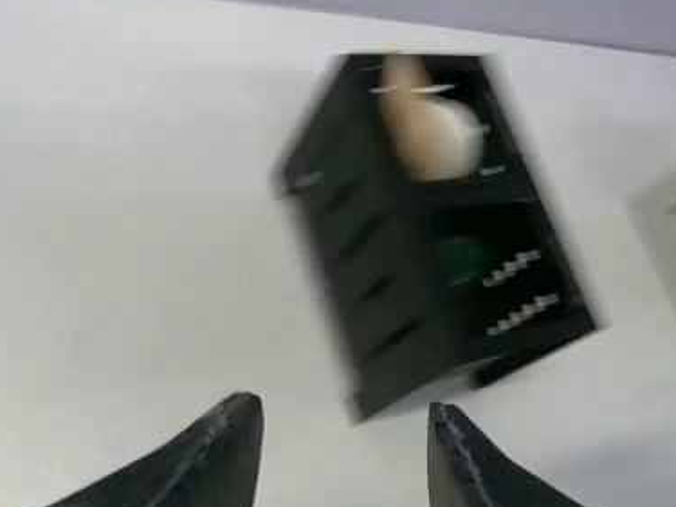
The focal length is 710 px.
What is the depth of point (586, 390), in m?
0.555
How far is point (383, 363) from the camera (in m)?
0.416
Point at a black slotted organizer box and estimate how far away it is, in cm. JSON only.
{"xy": [417, 322], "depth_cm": 37.8}
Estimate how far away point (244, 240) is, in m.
0.477
